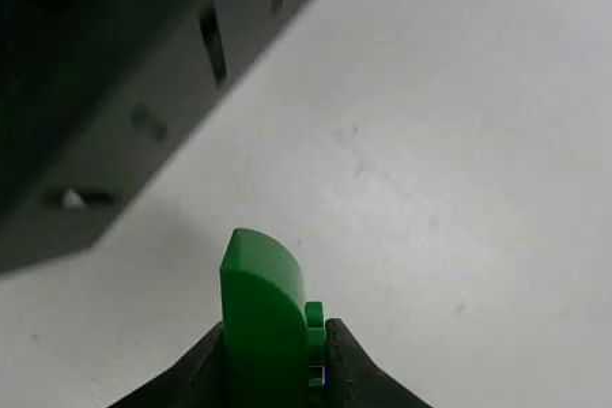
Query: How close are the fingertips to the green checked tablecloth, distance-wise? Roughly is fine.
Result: Not in this picture
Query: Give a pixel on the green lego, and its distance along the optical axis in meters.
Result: (x=264, y=342), 0.13 m
